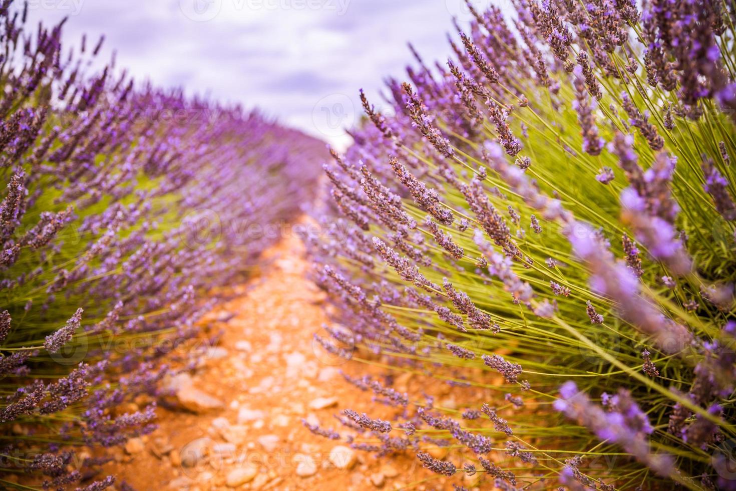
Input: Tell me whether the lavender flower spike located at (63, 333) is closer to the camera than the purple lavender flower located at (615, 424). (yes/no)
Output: no
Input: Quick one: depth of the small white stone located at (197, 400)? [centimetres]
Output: The camera is 60.7 centimetres from the small white stone located at (197, 400).
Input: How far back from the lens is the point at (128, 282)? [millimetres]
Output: It's 561 millimetres away.
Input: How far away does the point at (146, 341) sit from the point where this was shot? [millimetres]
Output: The camera is 609 millimetres from the point at (146, 341).
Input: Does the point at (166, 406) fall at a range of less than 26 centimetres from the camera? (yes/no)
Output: no
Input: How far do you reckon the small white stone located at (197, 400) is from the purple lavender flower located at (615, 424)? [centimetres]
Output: It's about 52.7 centimetres.
